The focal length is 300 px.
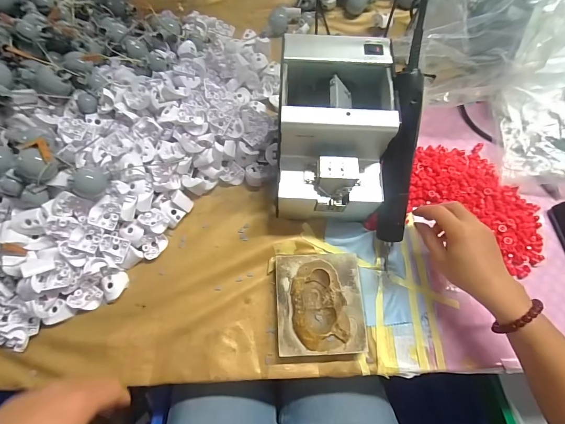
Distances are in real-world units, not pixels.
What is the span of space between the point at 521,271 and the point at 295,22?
543 millimetres

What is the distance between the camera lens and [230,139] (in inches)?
16.63

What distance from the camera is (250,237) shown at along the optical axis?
0.409 meters

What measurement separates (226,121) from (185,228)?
6.28 inches

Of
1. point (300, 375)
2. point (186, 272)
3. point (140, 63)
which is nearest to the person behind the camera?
point (300, 375)

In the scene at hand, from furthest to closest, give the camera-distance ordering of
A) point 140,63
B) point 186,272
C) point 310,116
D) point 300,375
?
point 140,63 > point 186,272 > point 300,375 > point 310,116

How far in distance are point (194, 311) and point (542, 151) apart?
55.2 centimetres

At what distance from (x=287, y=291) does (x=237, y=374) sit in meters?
0.113

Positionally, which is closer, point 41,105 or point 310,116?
point 310,116

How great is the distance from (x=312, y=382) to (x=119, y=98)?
48.3cm

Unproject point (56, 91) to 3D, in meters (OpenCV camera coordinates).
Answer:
(-0.298, -0.159, 0.396)

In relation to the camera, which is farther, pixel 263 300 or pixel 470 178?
pixel 470 178

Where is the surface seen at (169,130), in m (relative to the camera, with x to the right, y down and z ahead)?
(-0.156, -0.112, 0.415)

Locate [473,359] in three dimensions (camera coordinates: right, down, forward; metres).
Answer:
(0.238, 0.184, 0.375)

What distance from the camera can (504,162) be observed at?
18.58 inches

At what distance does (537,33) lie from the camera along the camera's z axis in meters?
0.383

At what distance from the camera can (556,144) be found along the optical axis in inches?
17.82

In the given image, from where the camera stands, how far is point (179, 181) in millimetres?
414

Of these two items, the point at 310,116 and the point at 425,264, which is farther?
the point at 425,264

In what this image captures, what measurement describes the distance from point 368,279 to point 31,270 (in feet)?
1.307

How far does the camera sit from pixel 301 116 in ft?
1.031

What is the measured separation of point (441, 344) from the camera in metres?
0.371

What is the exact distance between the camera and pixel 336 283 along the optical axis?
1.216ft
